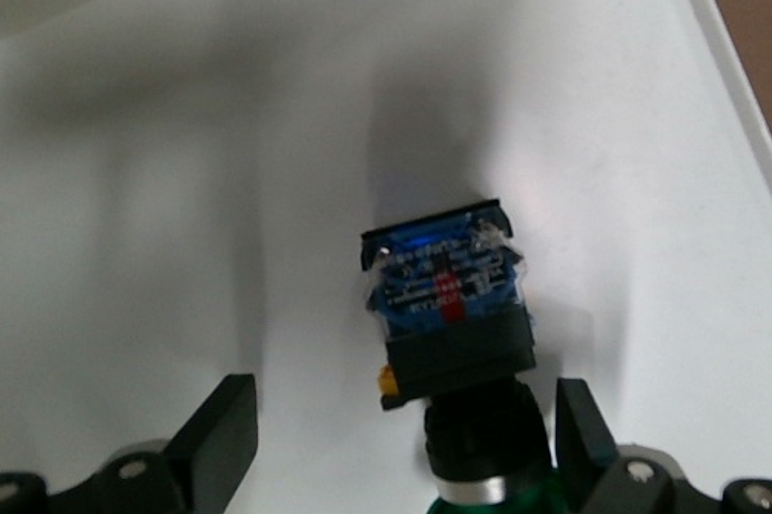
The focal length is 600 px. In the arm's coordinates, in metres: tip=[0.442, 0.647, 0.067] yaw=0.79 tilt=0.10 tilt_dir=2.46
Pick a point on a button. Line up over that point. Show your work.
Button: at (455, 319)
Where the gripper would land: (411, 399)
Error right in the picture: about 0.012 m
Error up in the picture: about 0.029 m
Picture right, in the arm's axes = (cos(yaw), sin(yaw)) = (cos(0.79), sin(0.79)) = (0.704, 0.710)
Picture up, in the arm's axes = (-sin(yaw), cos(yaw)) = (-0.710, 0.704)
Move = error right * picture right + error up * picture up = 0.012 * (0.704, 0.710) + 0.029 * (-0.710, 0.704) = (-0.012, 0.029) m
Goal = tip + move = (0.442, 0.647) + (-0.012, 0.029) = (0.430, 0.676) m
Length of the move = sqrt((-0.012)^2 + 0.029^2) = 0.031 m
Lined up already (within 0.02 m)? 0.031 >= 0.02, so no
